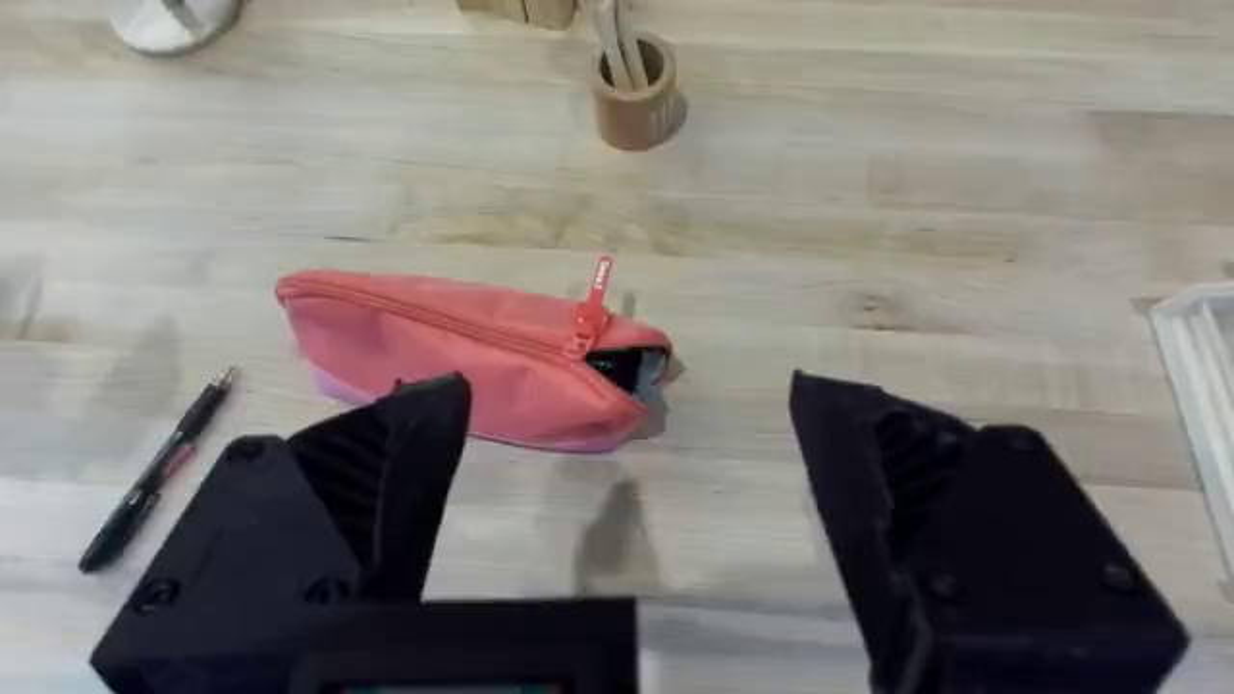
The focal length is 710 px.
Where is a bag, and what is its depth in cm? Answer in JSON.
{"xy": [465, 357], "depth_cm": 38.7}
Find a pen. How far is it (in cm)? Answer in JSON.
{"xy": [160, 473], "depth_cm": 44.3}
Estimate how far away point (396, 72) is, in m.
0.547
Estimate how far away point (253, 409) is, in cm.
46.1
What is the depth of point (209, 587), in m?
0.108
